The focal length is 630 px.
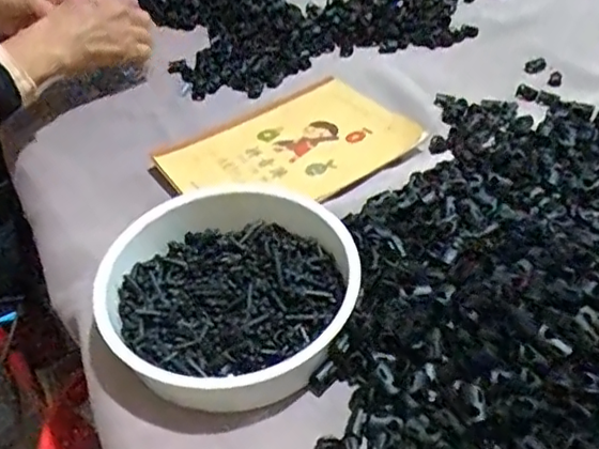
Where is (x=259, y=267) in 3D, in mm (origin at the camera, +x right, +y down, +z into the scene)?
(-27, 29, 419)

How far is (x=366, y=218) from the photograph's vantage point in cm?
45.7

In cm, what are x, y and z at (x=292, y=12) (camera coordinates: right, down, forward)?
(-0.8, -24.3, 72.1)

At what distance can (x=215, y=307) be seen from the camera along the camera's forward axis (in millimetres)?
404

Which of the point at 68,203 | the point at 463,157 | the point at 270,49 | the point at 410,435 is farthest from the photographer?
the point at 270,49

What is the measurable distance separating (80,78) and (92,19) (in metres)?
0.071

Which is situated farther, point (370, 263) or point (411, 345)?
point (370, 263)

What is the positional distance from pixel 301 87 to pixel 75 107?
0.237 m

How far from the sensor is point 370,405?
35.9cm

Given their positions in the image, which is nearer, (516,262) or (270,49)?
(516,262)

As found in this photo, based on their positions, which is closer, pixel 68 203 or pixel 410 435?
pixel 410 435

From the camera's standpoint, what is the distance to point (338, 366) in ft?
1.242

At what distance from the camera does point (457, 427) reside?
0.333m

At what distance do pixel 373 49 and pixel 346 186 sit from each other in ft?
0.780

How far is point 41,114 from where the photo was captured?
64.6 centimetres

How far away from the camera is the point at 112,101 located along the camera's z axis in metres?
0.635

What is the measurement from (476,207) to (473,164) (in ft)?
0.209

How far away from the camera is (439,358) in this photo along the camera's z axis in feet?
1.187

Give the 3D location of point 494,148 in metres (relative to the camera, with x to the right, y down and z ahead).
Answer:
(0.153, -0.060, 0.493)

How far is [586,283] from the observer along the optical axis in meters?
0.349

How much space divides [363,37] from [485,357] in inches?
17.87

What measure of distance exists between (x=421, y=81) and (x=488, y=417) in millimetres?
416

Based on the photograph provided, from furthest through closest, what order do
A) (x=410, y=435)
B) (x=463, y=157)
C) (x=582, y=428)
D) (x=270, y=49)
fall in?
1. (x=270, y=49)
2. (x=463, y=157)
3. (x=410, y=435)
4. (x=582, y=428)
